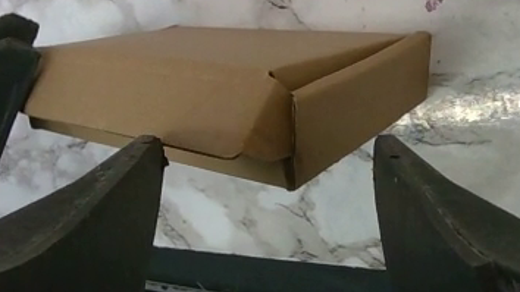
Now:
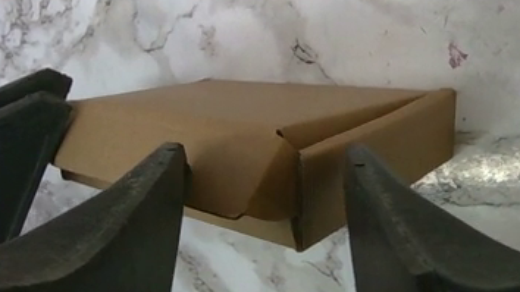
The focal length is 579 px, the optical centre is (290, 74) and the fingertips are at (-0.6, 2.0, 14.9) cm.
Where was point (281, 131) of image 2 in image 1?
[273, 72]
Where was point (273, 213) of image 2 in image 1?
[268, 153]
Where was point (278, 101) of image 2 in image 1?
[258, 46]
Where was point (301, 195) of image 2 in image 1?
[294, 136]
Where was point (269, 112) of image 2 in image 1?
[253, 56]
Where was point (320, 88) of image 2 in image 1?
[296, 33]
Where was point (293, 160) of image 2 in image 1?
[286, 102]
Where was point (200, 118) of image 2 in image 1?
[184, 61]
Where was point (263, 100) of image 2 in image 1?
[243, 45]
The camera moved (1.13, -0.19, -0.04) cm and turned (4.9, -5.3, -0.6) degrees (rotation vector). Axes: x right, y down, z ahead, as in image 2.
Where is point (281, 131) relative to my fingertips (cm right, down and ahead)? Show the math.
Same point in image 1: (273, 72)
Lens distortion: small
With the camera's turn undone = (273, 72) rotated by (-4.9, 5.3, 0.6) degrees = (326, 122)
Disparity in x = 326 - 281 = 45 px
Pixels from centre = 326 - 290 = 36 px
Depth = (focal length · move right - pixels from centre · move ahead) / disparity = (579 · 1.13 - 36 · (-0.04)) / 45 = (654.27 - (-1.44)) / 45 = 655.71 / 45 = 14.6 cm
Right of the camera = (x - centre x) · depth / focal length = (281 - 290) · 14.6 / 579 = -0.2 cm
Down from the camera = (y - centre y) · depth / focal length = (131 - 74) · 14.6 / 579 = 1.4 cm
From the fingertips = (right, down, depth) - fingertips = (-0.2, 1.4, 14.6) - (-0.6, 2.0, 14.9) = (0.4, -0.6, -0.3) cm
Between the fingers? yes
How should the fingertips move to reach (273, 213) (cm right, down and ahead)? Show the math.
Same point in image 1: (268, 153)
Lens distortion: small
With the camera's turn undone = (268, 153) rotated by (-4.9, 5.3, 0.6) degrees = (321, 204)
Disparity in x = 321 - 273 = 48 px
Pixels from centre = 321 - 290 = 31 px
Depth = (focal length · move right - pixels from centre · move ahead) / disparity = (579 · 1.13 - 31 · (-0.04)) / 48 = (654.27 - (-1.24)) / 48 = 655.51 / 48 = 13.7 cm
Right of the camera = (x - centre x) · depth / focal length = (273 - 290) · 13.7 / 579 = -0.4 cm
Down from the camera = (y - centre y) · depth / focal length = (213 - 74) · 13.7 / 579 = 3.3 cm
From the fingertips = (right, down, depth) - fingertips = (-0.4, 3.3, 13.7) - (-0.6, 2.0, 14.9) = (0.2, 1.3, -1.2) cm
Between the fingers? yes
